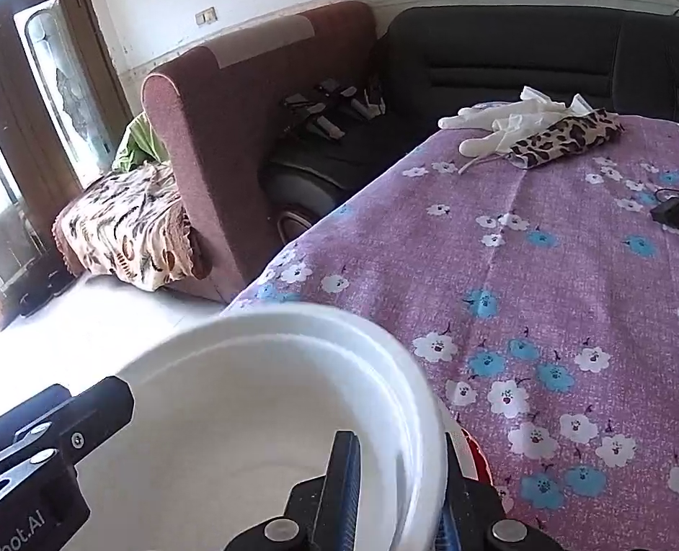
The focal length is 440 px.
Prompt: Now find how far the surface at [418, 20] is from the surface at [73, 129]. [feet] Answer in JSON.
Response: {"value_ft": 8.0}

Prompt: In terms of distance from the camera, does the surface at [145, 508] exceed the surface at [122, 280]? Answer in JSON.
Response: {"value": false}

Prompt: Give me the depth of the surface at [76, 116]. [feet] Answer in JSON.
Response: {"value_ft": 8.5}

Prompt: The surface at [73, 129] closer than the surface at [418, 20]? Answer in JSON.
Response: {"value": false}

